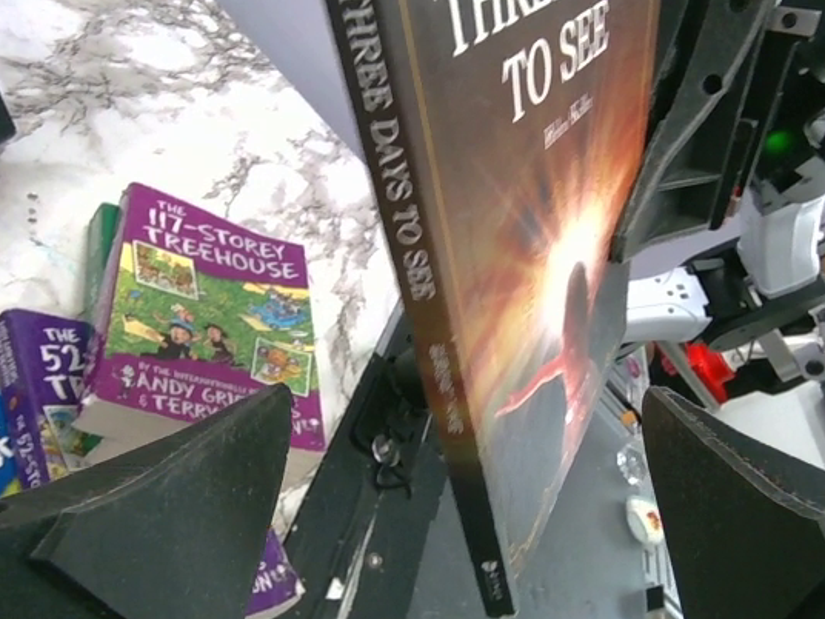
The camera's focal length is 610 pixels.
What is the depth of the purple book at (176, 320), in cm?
40.1
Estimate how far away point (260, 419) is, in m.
0.13
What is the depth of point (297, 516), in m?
0.45
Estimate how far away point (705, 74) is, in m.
0.24
